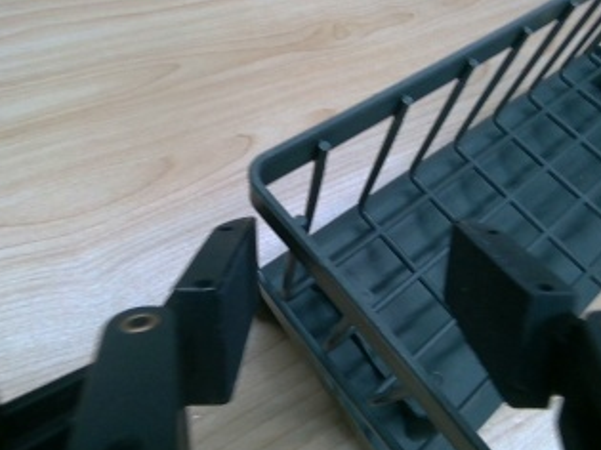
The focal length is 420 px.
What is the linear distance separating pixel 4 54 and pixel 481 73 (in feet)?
0.917

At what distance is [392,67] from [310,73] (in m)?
0.053

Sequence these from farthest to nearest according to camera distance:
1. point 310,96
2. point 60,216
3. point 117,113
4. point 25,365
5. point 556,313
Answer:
point 310,96 → point 117,113 → point 60,216 → point 25,365 → point 556,313

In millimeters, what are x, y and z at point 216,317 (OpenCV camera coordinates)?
(-15, 16, 73)

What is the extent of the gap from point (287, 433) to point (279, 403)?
11 millimetres

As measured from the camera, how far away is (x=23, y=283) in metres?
0.173

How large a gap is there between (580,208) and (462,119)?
0.262 ft

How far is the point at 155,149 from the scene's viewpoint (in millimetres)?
210

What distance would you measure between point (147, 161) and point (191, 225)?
1.68 inches

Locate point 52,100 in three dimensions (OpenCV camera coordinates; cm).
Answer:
(-12.8, -6.5, 21.7)

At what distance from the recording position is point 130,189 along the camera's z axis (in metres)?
0.198

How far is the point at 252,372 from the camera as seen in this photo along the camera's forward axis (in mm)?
167

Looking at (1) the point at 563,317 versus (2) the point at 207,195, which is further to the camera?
(2) the point at 207,195

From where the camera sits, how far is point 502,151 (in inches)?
8.41

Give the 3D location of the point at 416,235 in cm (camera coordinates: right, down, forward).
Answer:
(5.3, 0.5, 18.6)

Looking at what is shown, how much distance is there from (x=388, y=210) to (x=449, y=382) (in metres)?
0.078

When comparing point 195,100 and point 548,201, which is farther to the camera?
point 195,100

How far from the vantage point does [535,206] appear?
0.202m

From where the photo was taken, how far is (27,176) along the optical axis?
196 mm

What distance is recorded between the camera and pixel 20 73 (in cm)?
22.3

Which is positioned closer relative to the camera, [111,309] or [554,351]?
[554,351]

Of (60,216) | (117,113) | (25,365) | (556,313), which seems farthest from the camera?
(117,113)

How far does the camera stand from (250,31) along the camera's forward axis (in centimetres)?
25.8
